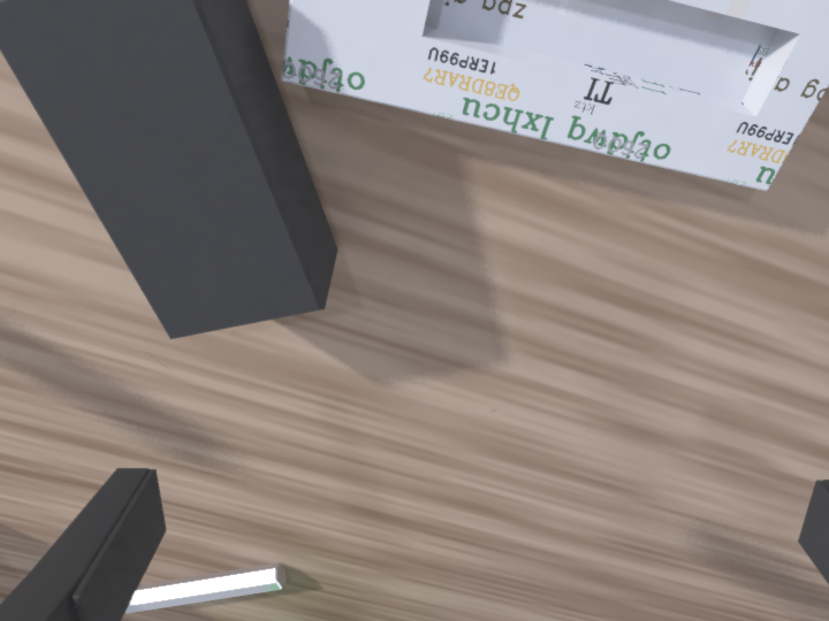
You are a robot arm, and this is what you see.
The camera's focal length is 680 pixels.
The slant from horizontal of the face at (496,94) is 0 deg.
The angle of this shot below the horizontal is 54 deg.
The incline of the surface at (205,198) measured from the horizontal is 0 deg.
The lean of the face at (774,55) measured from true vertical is 0 deg.
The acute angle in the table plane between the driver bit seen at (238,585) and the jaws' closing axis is 17 deg.
